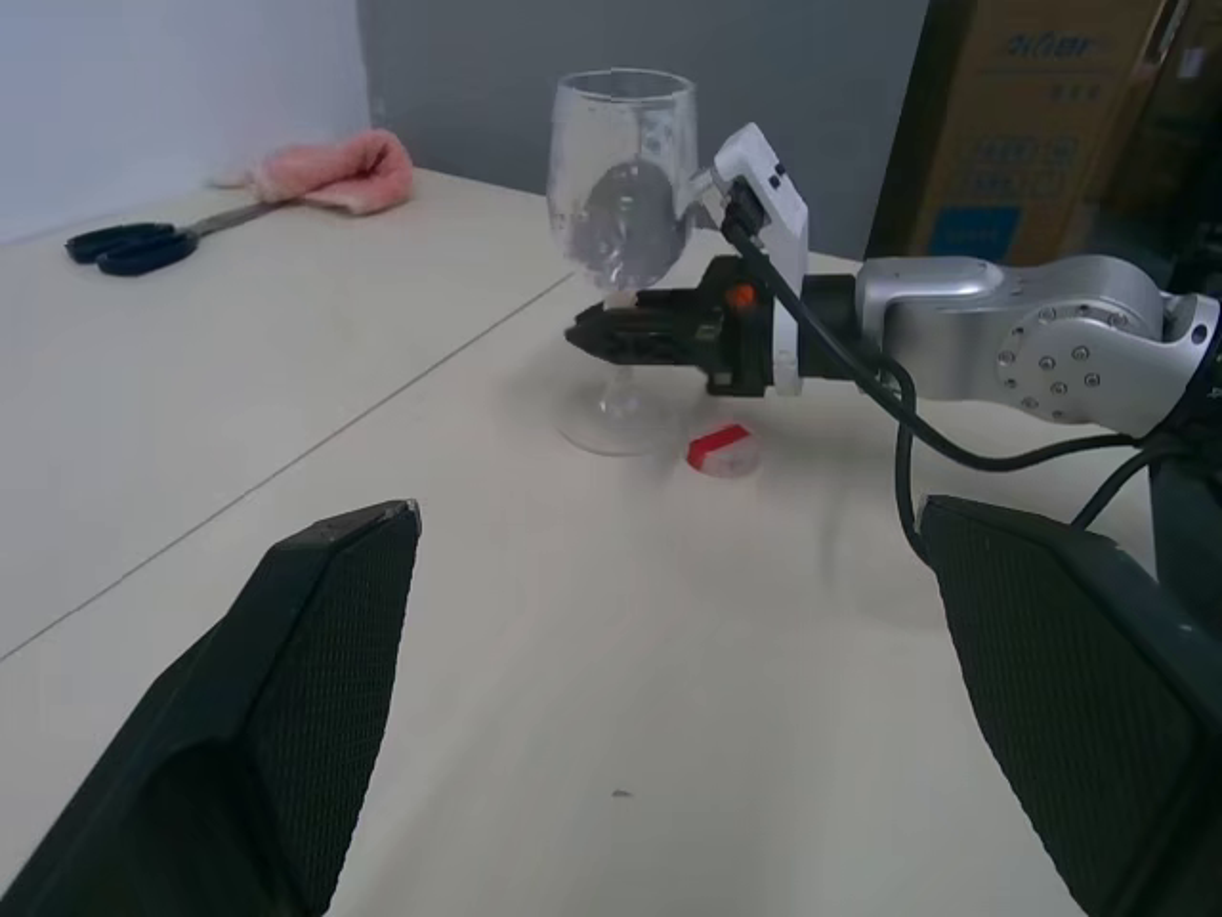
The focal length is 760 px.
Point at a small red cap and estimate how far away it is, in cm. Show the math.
Position in the image: (722, 449)
Edge pixels: (712, 430), (735, 476)
Span in the image = √((735 − 712)² + (476 − 430)²) = 51 px
True span ≈ 2.7 cm
Depth = focal length × true span / span in the image = 760 × 2.7 / 51 = 40.2 cm
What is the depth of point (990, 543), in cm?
8.6
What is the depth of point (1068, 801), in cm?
7.2
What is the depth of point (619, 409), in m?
0.41
